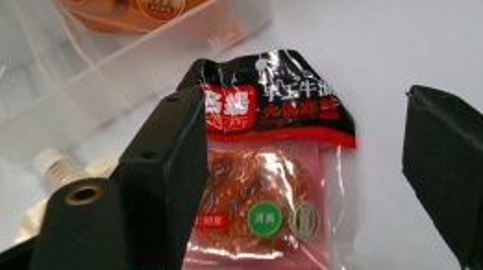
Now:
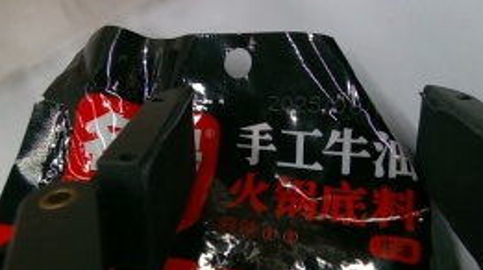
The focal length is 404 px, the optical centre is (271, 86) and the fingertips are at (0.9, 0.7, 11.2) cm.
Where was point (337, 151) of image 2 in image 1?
[304, 89]
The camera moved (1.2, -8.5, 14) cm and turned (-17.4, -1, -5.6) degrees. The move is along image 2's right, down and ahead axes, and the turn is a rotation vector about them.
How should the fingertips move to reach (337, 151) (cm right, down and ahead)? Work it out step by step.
In image 1: (304, 89)
Lens distortion: small
Without the rotation = (304, 89) rotated by (17.4, 1, 5.6) degrees = (319, -33)
Parallax in y = -33 − 151 = -184 px
Pixels from centre = -33 − 86 = -119 px
Depth = (focal length × move down − pixels from centre × move ahead) / parallax = (404 × (-8.5) − (-119) × 14) / (-184) = (-3434 − (-1666)) / (-184) = -1768 / (-184) = 9.6 cm
Right of the camera = (x − centre x) × depth / focal length = (337 − 271) × 9.6 / 404 = 1.6 cm
Down from the camera = (y − centre y) × depth / focal length = (151 − 86) × 9.6 / 404 = 1.5 cm
Offset = (right, down, depth) − fingertips = (1.6, 1.5, 9.6) − (0.9, 0.7, 11.2) = (0.7, 0.8, -1.6) cm
If I closed now, would that point be between the fingertips? yes
